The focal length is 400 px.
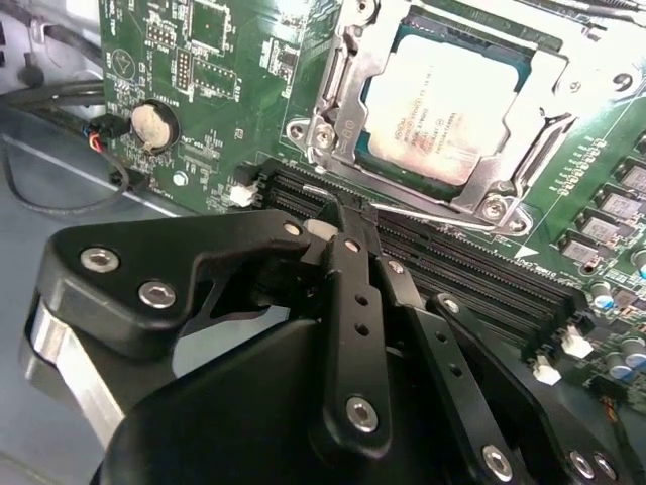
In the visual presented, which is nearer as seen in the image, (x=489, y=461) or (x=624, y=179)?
(x=489, y=461)

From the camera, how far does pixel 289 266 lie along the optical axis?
4.21 inches

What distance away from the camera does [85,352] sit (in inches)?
2.55

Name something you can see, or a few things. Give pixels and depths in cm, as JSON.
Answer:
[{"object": "cover", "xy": [349, 72], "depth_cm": 13.8}, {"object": "thin lever", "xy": [444, 219], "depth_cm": 16.0}, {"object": "cpu", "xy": [444, 112], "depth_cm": 13.3}]

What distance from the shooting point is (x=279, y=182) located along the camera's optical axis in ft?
0.570

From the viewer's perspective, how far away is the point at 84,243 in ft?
0.233

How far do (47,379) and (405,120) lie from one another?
12.4 centimetres

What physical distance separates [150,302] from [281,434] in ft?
0.099

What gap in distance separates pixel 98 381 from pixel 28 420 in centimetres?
8.3

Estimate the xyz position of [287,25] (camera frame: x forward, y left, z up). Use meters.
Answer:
(0.143, 0.012, 0.077)

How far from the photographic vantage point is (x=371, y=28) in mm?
129

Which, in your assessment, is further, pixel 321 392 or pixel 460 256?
pixel 460 256

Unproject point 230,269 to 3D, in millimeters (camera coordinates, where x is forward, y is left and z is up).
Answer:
(94, 21, -7)

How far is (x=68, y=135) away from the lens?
8.94 inches

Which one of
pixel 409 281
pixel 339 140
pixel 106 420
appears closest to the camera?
pixel 106 420

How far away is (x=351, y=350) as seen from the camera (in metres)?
0.075

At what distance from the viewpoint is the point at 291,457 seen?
0.192 ft
